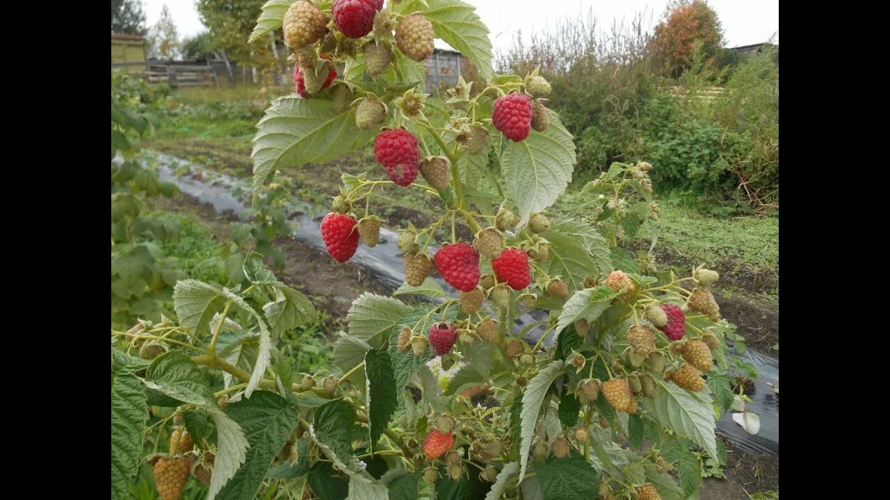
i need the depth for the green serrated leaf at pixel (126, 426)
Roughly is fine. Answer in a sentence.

The green serrated leaf at pixel (126, 426) lies at roughly 36 cm from the camera.

